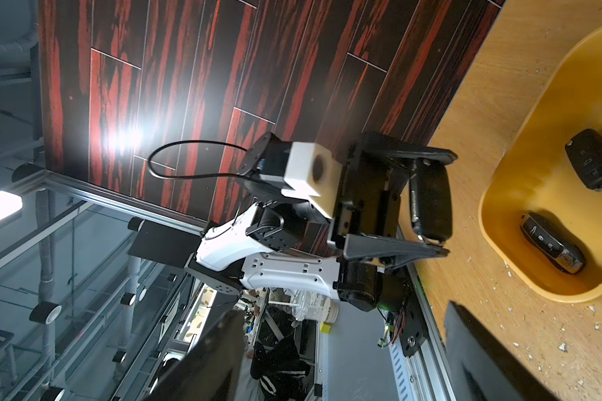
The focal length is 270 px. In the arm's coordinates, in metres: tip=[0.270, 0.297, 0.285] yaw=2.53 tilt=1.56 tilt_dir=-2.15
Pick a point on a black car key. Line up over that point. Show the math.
Black car key: pixel (588, 151)
Going straight down, the gripper lands: right of the picture
Offset right in the picture ~ 0.085 m, after correcting for the viewing angle (in raw pixels, the point is left of the landing spot)
Offset up in the picture ~ 0.203 m
Picture right, in the arm's axes = (cos(yaw), sin(yaw)) = (cos(2.53), sin(2.53)) = (-0.819, 0.574)
Picture up, in the arm's axes = (-sin(yaw), cos(yaw)) = (-0.574, -0.819)
Move = offset right * picture right + offset up * picture up = 0.085 * (-0.819, 0.574) + 0.203 * (-0.574, -0.819) = (-0.186, -0.117) m
Goal = tip + move = (0.270, 0.297) + (-0.186, -0.117) = (0.084, 0.180) m
Length of the move = sqrt((-0.186)**2 + (-0.117)**2) = 0.220 m
Lined up already (within 0.02 m)? 0.220 >= 0.02, so no
